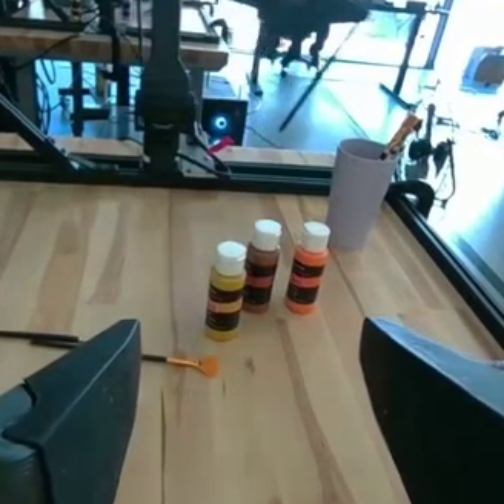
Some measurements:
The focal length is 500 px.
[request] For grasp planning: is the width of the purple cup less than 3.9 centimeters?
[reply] no
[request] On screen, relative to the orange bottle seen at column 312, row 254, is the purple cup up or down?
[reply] up
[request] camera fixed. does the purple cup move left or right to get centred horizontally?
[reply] left
